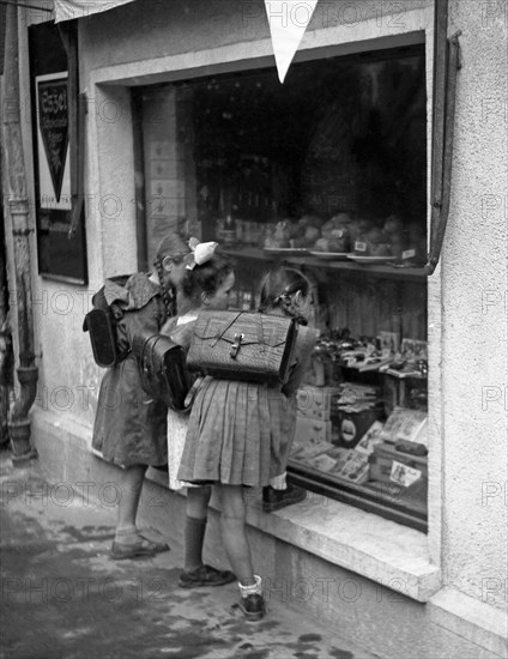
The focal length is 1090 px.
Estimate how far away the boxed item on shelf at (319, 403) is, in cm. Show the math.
Opposite edges: (297, 403), (334, 403)
Real span ≈ 20.8 cm
Span in pixels = 334 − 297 = 37 px
Distance = focal length × real span / span in pixels = 1090 × 20.8 / 37 = 612.8 cm
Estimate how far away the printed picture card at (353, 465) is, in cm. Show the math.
Opposite edges: (334, 471), (368, 471)
Real span ≈ 17.5 cm
Span in pixels = 368 − 334 = 34 px
Distance = focal length × real span / span in pixels = 1090 × 17.5 / 34 = 561.0 cm
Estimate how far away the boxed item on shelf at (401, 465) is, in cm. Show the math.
Opposite edges: (369, 465), (427, 465)
Real span ≈ 28.4 cm
Span in pixels = 427 − 369 = 58 px
Distance = focal length × real span / span in pixels = 1090 × 28.4 / 58 = 533.7 cm
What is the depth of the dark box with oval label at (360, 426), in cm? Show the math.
Opposite edges: (352, 411), (352, 448)
Real span ≈ 19.5 cm
Span in pixels = 448 − 411 = 37 px
Distance = focal length × real span / span in pixels = 1090 × 19.5 / 37 = 574.5 cm
